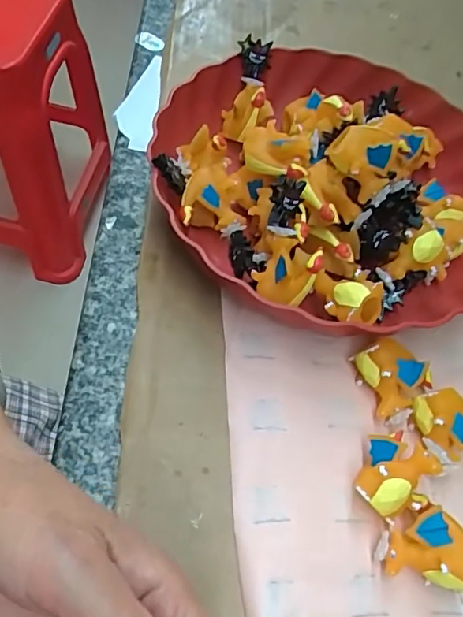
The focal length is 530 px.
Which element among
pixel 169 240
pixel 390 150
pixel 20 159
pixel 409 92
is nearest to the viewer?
pixel 390 150

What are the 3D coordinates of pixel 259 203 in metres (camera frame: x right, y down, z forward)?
(0.017, -0.066, 0.338)

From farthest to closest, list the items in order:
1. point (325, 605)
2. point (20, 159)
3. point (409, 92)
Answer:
point (20, 159) > point (409, 92) > point (325, 605)

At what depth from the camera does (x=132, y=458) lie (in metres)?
0.28

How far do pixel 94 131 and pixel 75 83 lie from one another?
0.15 meters

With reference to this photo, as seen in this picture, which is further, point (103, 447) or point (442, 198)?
point (442, 198)

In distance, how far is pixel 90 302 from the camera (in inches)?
12.98

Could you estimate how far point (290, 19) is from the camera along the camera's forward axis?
0.51 meters

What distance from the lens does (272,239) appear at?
318 millimetres

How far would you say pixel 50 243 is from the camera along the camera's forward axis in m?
1.12

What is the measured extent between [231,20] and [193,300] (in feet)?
1.04

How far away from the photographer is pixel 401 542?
257mm

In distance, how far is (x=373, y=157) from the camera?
32.0cm

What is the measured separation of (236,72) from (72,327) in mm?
945

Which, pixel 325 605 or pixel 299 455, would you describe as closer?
pixel 325 605

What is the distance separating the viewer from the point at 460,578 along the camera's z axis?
0.793ft

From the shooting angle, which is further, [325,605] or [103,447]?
[103,447]

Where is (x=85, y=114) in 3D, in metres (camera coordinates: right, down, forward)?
(-0.343, -0.455, 1.256)

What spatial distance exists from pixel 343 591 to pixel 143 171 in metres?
0.30

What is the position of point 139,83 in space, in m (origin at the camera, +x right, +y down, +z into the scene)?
(-0.077, -0.187, 0.446)

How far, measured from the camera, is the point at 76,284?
1.20 metres

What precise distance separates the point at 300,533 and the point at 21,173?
36.53 inches

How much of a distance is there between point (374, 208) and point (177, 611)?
0.808 ft
